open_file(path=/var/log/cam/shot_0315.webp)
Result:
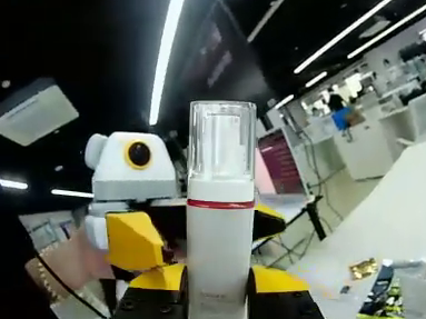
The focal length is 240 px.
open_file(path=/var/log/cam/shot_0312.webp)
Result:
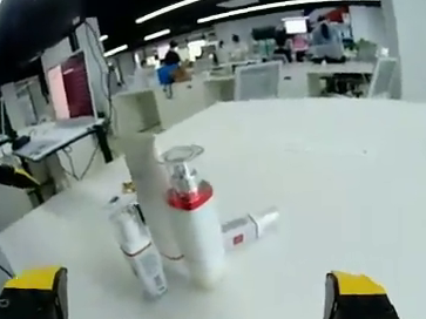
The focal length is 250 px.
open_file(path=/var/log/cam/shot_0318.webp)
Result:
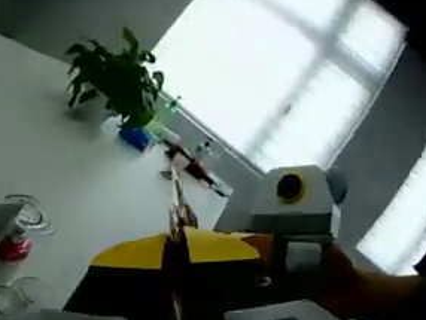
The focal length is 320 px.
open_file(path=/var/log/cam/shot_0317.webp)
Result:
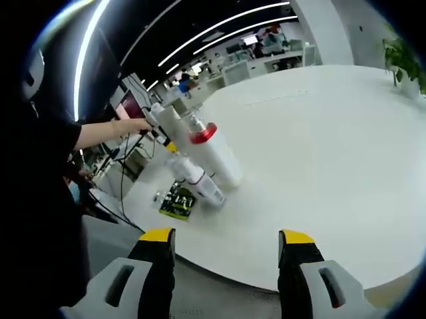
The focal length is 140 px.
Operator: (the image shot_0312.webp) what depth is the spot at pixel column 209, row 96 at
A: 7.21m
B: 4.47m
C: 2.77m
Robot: C
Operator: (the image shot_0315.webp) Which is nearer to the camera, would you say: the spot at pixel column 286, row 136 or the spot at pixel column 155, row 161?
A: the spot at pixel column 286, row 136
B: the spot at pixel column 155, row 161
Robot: B
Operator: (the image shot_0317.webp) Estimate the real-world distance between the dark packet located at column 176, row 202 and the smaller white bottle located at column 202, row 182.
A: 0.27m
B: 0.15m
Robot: B
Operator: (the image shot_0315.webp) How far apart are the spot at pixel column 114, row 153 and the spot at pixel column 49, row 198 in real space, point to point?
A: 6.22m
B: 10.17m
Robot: A
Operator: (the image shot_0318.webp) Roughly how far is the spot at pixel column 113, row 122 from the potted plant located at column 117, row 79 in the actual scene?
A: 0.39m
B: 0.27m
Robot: A
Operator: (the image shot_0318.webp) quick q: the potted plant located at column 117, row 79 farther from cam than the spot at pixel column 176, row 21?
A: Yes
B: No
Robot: B
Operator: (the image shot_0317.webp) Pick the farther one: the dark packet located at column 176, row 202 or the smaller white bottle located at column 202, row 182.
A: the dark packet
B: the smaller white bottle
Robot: A
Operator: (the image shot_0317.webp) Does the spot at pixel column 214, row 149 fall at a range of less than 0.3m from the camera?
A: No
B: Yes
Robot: B
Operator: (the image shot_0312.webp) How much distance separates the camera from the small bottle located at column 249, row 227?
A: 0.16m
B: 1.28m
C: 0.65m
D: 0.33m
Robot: D
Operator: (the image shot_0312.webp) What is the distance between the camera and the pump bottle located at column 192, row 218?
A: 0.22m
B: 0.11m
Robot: A
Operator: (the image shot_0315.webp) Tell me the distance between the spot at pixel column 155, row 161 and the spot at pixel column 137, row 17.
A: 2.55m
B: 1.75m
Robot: A
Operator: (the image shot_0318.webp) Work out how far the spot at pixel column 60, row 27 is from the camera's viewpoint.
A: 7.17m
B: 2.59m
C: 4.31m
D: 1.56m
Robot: B
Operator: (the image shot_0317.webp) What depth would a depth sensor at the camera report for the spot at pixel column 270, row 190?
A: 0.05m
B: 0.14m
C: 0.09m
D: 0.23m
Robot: D
